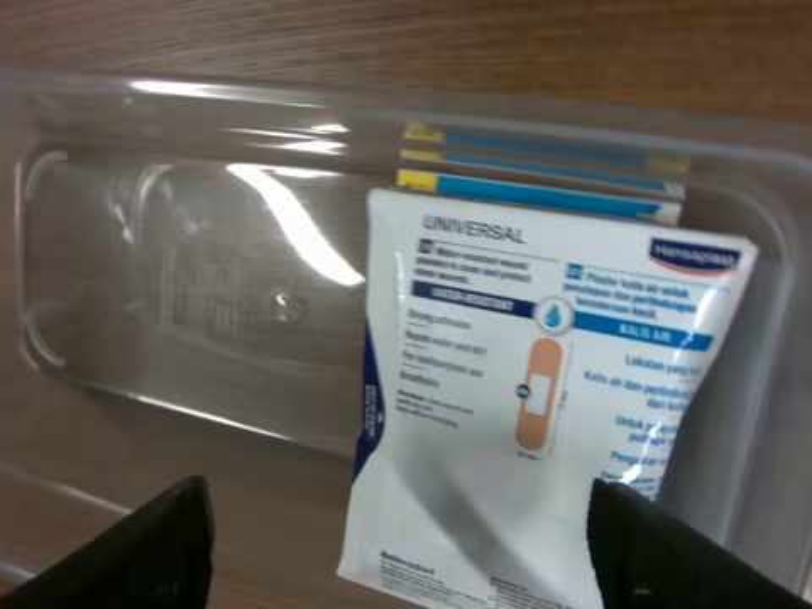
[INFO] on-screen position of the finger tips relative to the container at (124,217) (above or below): below
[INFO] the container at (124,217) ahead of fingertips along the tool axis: 16.1 cm
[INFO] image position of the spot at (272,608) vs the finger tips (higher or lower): lower
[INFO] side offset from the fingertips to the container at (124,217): 12.8 cm left
